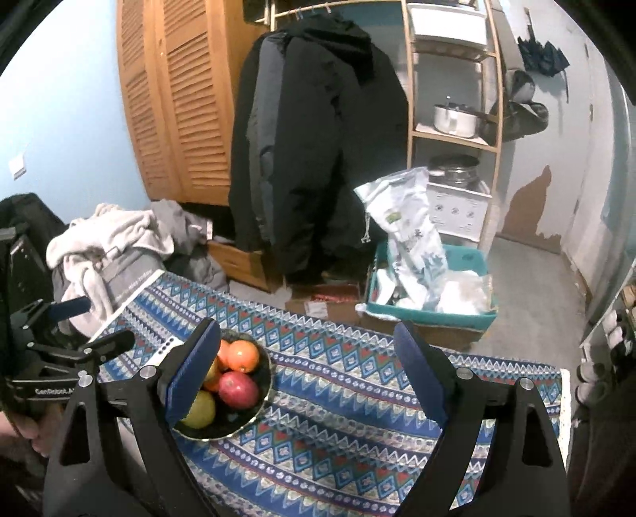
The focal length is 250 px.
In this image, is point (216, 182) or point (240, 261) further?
point (240, 261)

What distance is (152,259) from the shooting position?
2.212ft

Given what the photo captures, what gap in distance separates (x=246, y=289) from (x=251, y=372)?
748mm

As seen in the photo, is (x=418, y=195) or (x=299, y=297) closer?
(x=418, y=195)

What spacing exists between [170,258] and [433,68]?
4.260ft

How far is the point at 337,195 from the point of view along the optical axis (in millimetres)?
660

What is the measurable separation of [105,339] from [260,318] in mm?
409

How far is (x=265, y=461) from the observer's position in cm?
27.3

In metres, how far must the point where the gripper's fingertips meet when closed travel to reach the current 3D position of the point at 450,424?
0.09

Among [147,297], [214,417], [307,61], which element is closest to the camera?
[214,417]

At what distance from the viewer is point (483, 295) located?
0.48 meters

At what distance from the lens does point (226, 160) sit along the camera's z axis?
2.479ft

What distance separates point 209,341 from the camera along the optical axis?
0.10 metres

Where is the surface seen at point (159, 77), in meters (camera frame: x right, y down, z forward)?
(-0.581, -0.705, 0.632)

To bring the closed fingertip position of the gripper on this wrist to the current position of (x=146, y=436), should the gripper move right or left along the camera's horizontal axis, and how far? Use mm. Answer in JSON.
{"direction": "left", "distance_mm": 46}

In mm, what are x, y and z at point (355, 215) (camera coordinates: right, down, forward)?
(128, -112, 649)

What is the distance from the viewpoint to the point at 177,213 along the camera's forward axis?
904mm

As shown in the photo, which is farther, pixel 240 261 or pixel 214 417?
pixel 240 261

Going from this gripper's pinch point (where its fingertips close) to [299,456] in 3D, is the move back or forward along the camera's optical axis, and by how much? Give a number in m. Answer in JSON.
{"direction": "forward", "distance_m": 0.155}

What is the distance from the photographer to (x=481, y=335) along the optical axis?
0.51 m

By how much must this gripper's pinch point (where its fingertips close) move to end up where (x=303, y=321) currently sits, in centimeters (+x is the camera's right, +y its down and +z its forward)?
(-0.9, 9.8, 37.6)

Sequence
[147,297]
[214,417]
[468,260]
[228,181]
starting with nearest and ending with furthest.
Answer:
[214,417] < [147,297] < [468,260] < [228,181]

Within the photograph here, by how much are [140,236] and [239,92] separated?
525mm

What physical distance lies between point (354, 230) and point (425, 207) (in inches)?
8.29

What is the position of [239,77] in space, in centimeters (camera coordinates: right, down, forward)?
(-20.9, -54.8, 57.9)

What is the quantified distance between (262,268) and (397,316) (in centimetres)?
60.3

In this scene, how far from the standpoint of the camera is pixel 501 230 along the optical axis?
1270mm
